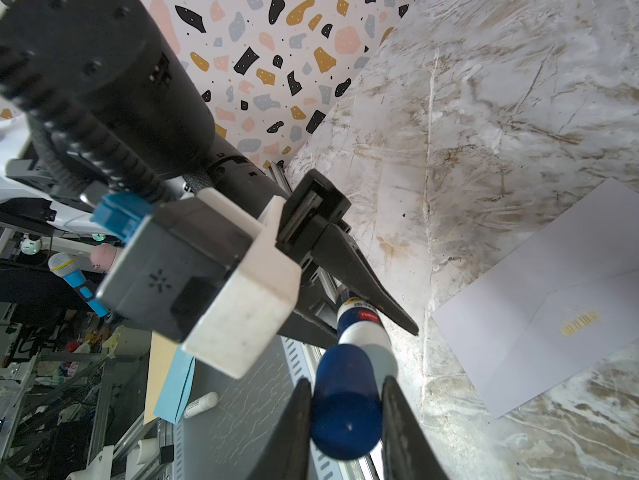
What's the small blue plastic cap at pixel (346, 419)'s width?
2.1 cm
What distance is the envelope at pixel (617, 267) from the camera at?
23.8 cm
I'm wondering how far the small blue plastic cap at pixel (346, 419) is from the envelope at pixel (617, 267).
28.8 cm
